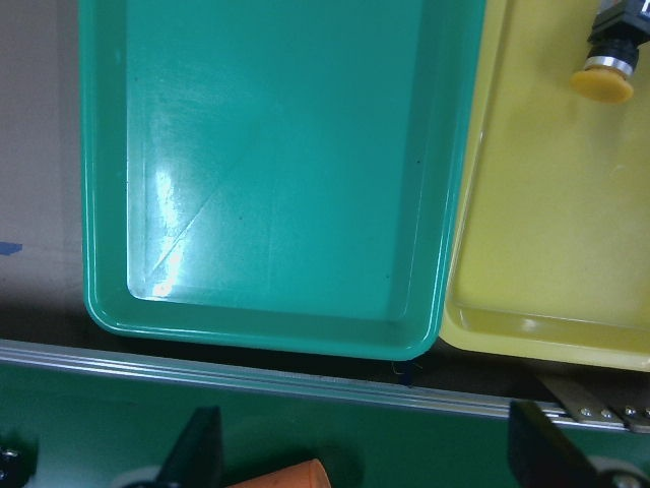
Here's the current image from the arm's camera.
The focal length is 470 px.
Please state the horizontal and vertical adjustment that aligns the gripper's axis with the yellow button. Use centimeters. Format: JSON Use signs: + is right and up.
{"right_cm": 15.6, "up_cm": 14.2}
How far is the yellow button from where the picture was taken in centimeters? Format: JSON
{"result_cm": 29.4}
